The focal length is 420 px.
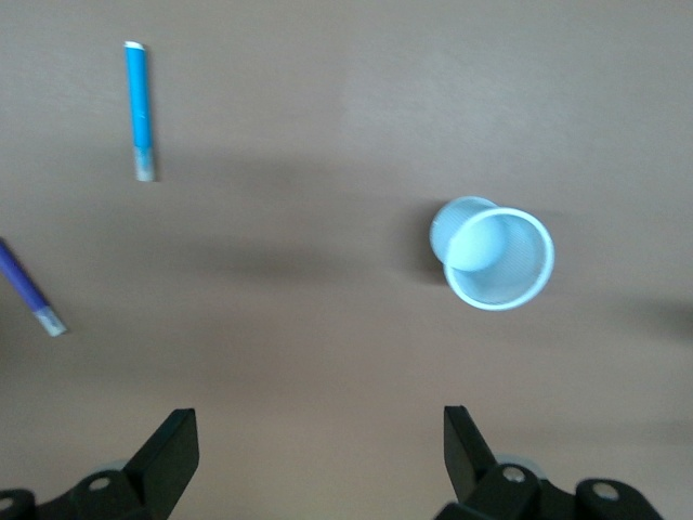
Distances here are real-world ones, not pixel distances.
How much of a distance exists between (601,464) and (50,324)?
691mm

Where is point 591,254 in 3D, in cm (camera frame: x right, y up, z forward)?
(25.8, 0.8, 44.2)

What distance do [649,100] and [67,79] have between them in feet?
1.884

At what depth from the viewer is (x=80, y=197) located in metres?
0.456

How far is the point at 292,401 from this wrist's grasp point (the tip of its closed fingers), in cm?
37.3

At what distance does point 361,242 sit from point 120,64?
301 millimetres

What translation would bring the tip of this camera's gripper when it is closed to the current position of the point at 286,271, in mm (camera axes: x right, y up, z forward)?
(-59, 49, 303)

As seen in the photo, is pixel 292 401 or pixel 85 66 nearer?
pixel 85 66

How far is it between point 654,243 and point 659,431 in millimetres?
238

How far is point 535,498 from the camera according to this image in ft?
0.315

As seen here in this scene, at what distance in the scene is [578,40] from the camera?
386 millimetres

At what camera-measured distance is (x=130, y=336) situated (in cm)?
50.1

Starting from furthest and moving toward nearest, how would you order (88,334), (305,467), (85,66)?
(305,467)
(88,334)
(85,66)

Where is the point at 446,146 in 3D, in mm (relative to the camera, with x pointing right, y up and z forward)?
(98, 115, 420)

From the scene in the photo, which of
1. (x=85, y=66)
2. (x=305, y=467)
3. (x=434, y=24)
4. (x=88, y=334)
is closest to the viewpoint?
(x=434, y=24)

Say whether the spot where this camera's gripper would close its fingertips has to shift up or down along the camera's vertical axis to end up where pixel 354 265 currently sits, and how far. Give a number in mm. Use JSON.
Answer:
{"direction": "up", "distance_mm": 55}

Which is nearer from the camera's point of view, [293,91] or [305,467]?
[293,91]

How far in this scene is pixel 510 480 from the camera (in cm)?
10.1

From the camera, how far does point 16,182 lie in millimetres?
455

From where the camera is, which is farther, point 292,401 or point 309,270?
point 292,401

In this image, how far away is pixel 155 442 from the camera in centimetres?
12.5

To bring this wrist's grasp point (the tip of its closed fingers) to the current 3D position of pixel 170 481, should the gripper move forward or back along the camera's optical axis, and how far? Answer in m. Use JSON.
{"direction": "back", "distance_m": 0.037}

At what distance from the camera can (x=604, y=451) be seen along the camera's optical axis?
0.511 metres

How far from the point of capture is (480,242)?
44.2 cm

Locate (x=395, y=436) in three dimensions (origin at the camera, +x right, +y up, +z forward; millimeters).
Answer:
(58, -217, 521)

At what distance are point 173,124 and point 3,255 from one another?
25.2 centimetres

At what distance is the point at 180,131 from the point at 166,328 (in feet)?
0.748
